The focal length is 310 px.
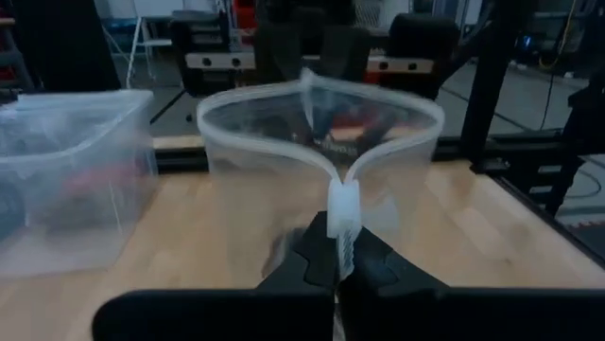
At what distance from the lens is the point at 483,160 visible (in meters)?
0.56

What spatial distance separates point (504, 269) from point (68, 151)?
461mm

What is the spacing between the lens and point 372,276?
0.06m

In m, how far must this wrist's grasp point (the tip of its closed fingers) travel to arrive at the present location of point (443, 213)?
0.38

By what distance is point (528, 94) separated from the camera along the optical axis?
12.476 ft

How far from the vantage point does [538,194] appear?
0.61 m

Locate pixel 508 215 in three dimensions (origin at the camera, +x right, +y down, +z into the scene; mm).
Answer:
(286, 59, 427)

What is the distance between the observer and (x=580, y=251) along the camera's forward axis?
0.36 m

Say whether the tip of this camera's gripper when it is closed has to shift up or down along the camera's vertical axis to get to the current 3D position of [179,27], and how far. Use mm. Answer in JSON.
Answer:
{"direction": "up", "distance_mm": 116}

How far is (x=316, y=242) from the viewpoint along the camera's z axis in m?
0.08

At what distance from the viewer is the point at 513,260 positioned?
0.35 meters

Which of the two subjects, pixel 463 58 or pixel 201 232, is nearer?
pixel 201 232

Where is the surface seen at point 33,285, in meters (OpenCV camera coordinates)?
(-0.295, 0.122, 0.330)

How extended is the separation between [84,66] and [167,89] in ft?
3.03

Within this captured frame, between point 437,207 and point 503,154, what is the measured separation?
0.782 ft

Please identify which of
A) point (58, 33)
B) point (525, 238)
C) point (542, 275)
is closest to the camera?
point (542, 275)

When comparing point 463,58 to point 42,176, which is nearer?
point 42,176

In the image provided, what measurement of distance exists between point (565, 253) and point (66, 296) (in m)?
0.56

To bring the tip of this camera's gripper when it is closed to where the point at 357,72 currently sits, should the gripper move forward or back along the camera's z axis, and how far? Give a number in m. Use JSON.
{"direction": "forward", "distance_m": 0.085}

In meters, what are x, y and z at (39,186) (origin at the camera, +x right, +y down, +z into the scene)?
(-0.248, 0.012, 0.283)

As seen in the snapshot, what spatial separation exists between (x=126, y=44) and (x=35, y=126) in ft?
15.84

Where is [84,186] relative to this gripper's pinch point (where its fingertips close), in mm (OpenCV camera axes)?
(-232, -6, 195)

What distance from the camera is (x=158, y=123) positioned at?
3097 mm

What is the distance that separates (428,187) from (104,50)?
14.552 feet

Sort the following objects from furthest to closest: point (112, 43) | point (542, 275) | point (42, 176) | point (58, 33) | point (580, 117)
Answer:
point (112, 43)
point (58, 33)
point (580, 117)
point (542, 275)
point (42, 176)

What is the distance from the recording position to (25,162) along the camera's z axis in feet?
0.86
